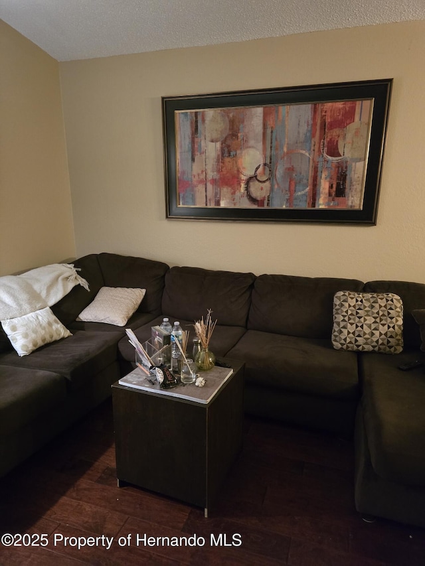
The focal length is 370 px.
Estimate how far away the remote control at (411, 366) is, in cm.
202.5
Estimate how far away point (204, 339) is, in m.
1.785
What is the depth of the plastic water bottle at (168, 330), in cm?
178.6
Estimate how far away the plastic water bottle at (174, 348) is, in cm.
173.2
